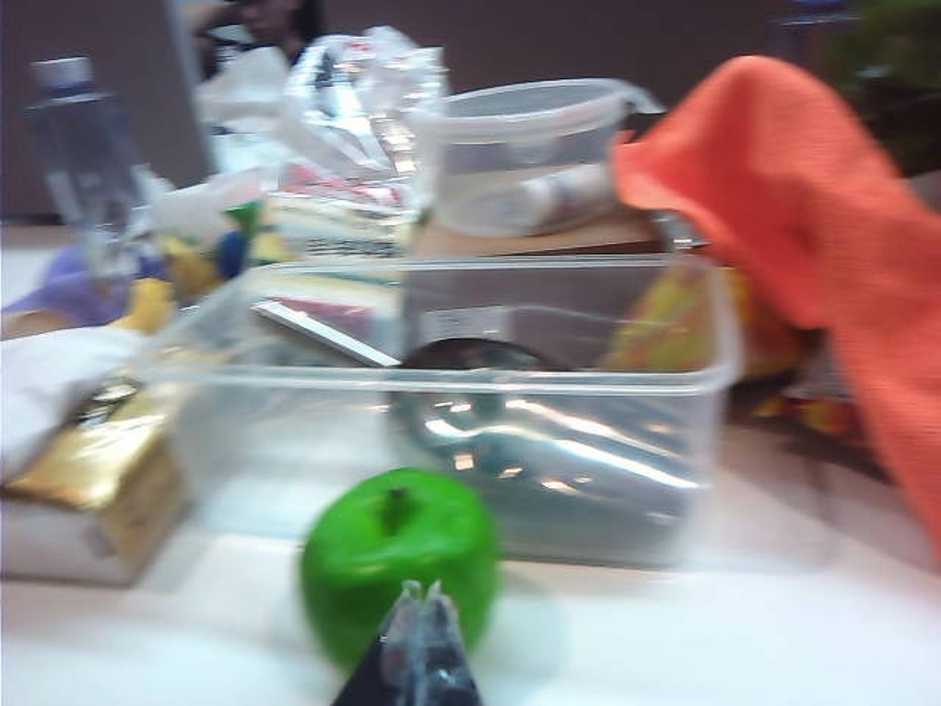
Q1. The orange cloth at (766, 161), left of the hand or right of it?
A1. Right

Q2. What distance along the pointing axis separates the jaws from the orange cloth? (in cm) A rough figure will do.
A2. 28 centimetres

